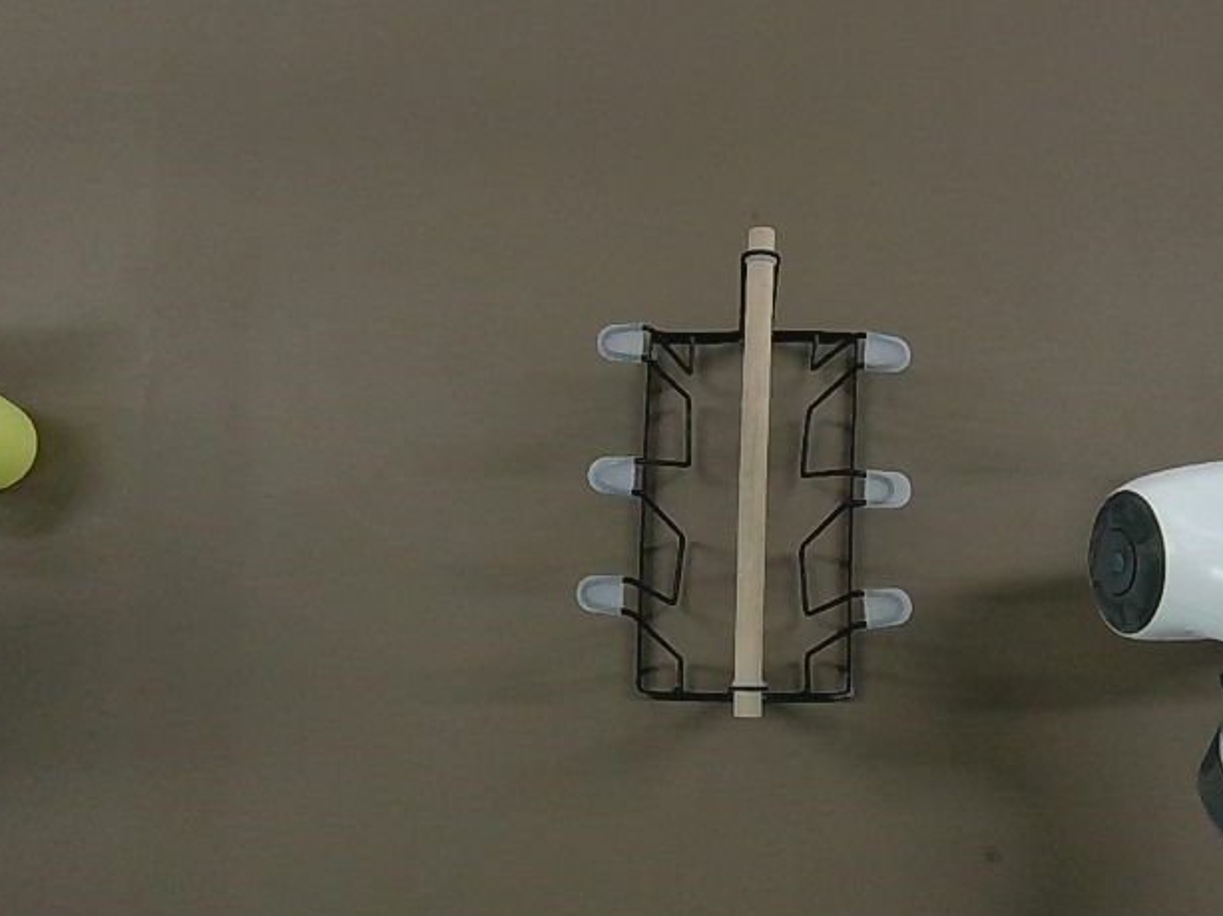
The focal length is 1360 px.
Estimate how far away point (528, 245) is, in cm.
87.9
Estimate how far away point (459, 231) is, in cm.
88.1
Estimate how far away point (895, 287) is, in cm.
87.6
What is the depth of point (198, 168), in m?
0.881
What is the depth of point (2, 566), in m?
0.848
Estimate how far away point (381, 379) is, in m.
0.873
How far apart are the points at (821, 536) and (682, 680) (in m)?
0.124
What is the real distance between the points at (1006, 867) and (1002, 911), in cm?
2.7
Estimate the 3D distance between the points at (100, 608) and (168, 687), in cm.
6.5
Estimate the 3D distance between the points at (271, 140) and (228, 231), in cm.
6.7
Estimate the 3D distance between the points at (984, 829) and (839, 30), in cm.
51.9
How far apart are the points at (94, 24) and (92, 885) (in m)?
0.547
